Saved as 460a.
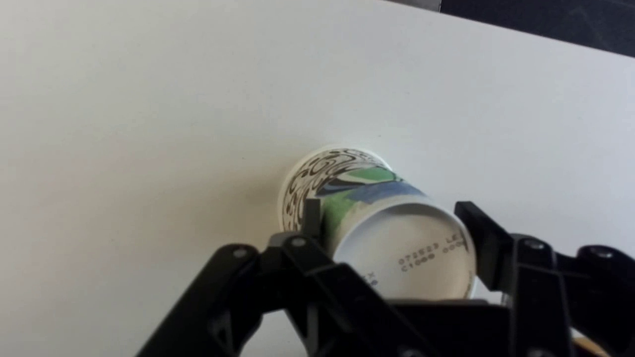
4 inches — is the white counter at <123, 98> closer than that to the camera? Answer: no
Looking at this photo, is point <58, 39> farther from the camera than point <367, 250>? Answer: yes
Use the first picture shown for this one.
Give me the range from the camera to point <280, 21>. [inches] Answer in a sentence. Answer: From the lens, point <280, 21> is about 9.3 inches away.
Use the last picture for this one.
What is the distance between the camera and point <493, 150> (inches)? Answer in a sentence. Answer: The z-distance from the camera to point <493, 150> is 11.0 inches.
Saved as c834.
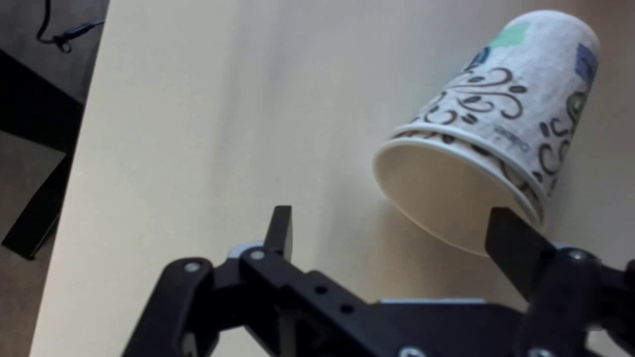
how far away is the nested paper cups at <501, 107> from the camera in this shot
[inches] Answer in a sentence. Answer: The nested paper cups at <501, 107> has a depth from the camera of 6.1 inches.
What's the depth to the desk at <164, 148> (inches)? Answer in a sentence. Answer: Looking through the camera, the desk at <164, 148> is about 8.2 inches away.
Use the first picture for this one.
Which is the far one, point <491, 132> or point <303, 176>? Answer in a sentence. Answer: Given point <491, 132> and point <303, 176>, the farther one from the lens is point <491, 132>.
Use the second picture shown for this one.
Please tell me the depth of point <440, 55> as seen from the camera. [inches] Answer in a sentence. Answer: Point <440, 55> appears at a camera distance of 9.7 inches.
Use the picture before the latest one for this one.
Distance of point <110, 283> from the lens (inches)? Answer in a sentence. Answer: Point <110, 283> has a depth from the camera of 9.5 inches.
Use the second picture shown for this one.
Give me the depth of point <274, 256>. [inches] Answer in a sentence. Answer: Measured from the camera, point <274, 256> is 4.5 inches away.
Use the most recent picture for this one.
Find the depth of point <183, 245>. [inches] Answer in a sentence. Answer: Point <183, 245> is at a depth of 8.1 inches.
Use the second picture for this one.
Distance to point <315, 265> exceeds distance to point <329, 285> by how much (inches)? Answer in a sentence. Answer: Behind point <329, 285>, at a greater camera distance, sits point <315, 265>, by 4.9 inches.
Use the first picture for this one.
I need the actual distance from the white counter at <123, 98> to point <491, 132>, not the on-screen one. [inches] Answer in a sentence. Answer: The estimated distance from point <491, 132> to the white counter at <123, 98> is 10.1 inches.
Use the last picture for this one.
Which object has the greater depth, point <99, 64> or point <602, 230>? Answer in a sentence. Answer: Of point <99, 64> and point <602, 230>, the camera is farther from point <602, 230>.
